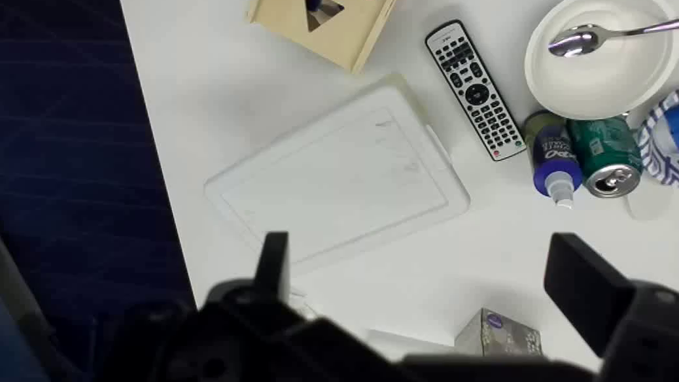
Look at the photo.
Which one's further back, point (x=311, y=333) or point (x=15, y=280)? point (x=15, y=280)
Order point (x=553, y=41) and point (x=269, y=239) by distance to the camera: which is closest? point (x=269, y=239)
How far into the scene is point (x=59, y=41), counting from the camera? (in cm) about 157.2 cm
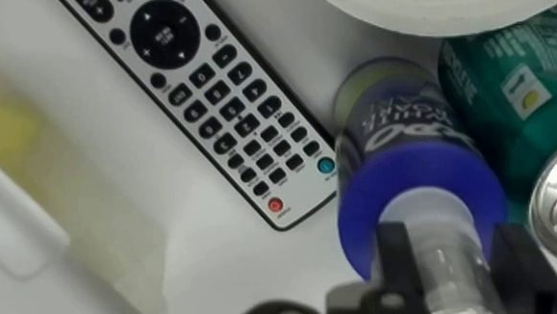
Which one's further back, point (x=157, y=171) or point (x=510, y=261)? point (x=157, y=171)
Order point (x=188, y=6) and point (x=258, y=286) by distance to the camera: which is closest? point (x=188, y=6)
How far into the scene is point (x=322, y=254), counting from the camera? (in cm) about 35.4 cm
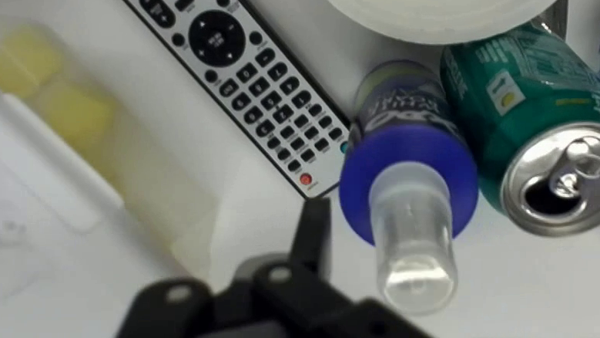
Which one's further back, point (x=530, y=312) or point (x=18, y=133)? point (x=530, y=312)
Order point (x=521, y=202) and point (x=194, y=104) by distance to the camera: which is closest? point (x=521, y=202)
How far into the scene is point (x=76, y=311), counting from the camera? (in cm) about 25.1 cm
